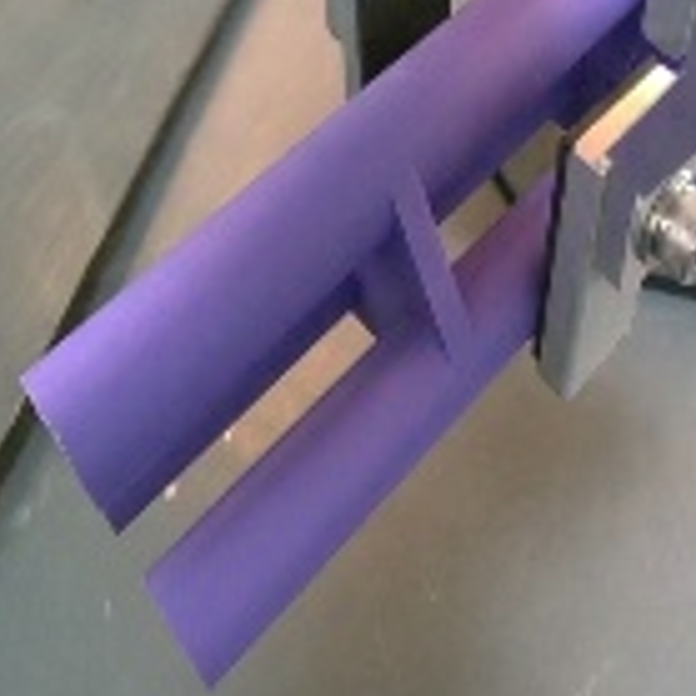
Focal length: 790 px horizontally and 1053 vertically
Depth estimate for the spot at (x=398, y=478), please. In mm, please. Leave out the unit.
123
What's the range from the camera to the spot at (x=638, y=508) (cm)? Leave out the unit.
22.5
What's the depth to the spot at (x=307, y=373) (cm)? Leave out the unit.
25.7
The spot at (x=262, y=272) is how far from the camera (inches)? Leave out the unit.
4.2
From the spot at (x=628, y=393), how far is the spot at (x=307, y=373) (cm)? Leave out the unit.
10.4
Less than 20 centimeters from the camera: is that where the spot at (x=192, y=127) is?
No.
